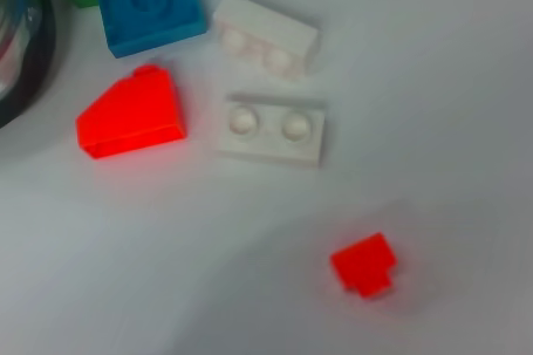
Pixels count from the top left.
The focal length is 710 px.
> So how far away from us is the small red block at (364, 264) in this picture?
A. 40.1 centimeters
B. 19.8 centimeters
B.
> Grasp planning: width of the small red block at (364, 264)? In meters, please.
0.017 meters
